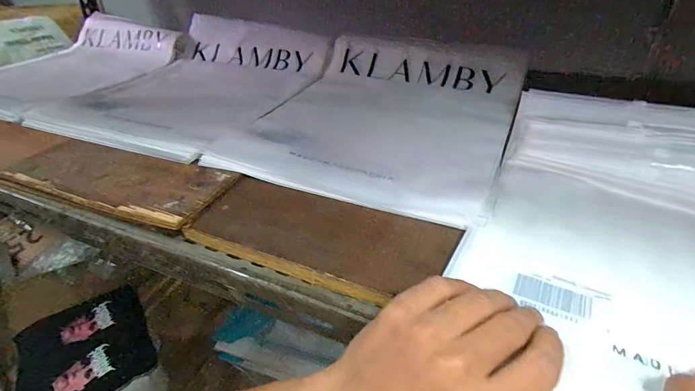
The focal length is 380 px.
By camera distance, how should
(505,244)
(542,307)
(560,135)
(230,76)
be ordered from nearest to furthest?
(542,307) < (505,244) < (560,135) < (230,76)

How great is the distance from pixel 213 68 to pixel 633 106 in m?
0.676

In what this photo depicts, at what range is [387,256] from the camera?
0.987ft

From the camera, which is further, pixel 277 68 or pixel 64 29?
pixel 64 29

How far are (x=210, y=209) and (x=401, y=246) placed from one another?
18.5cm

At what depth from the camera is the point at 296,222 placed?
1.114 ft

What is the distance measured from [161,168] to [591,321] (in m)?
0.429

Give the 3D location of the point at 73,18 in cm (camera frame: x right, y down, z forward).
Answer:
(-83.2, -53.7, 114.4)

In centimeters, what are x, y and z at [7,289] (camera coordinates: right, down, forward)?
(-81.4, 22.5, 90.4)

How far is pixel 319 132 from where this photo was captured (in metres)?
0.490

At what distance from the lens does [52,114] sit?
588 mm

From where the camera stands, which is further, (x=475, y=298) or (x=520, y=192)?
(x=520, y=192)

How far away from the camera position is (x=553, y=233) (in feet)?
1.012

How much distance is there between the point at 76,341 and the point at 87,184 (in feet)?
1.590

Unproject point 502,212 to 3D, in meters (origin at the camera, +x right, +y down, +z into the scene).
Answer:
(0.135, 0.015, 0.328)

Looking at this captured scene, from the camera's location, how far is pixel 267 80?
646 millimetres

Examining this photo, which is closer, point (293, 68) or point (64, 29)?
point (293, 68)

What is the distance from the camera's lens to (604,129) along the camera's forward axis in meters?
0.396

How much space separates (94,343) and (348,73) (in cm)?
79.7

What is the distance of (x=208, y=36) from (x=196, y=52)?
0.142 feet

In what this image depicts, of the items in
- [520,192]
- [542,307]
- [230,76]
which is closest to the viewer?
[542,307]

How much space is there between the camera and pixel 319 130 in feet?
1.626

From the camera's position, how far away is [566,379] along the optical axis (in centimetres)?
20.4
